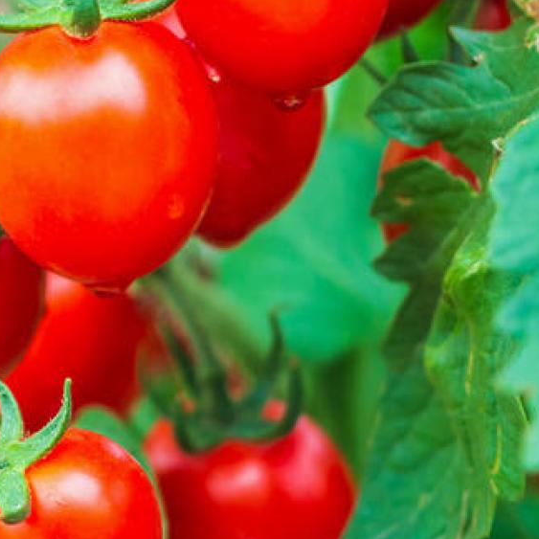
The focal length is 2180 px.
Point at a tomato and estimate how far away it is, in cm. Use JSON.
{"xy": [98, 148], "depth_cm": 26.7}
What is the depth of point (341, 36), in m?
0.273
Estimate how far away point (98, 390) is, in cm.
35.8
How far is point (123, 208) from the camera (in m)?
0.268
